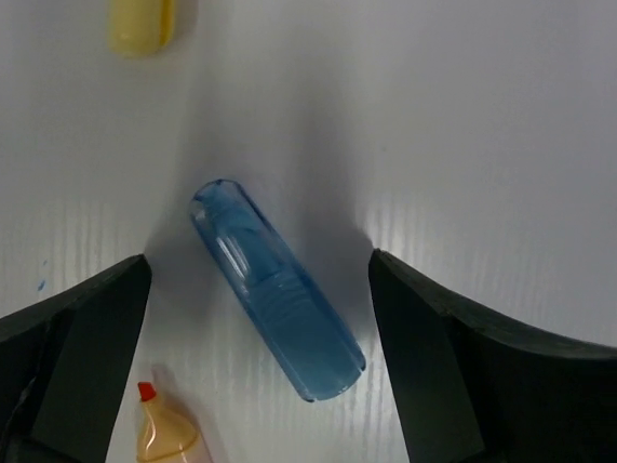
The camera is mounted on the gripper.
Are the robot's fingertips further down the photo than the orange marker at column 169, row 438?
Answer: no
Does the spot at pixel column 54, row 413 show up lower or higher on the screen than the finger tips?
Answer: lower
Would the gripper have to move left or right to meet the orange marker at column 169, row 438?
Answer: left
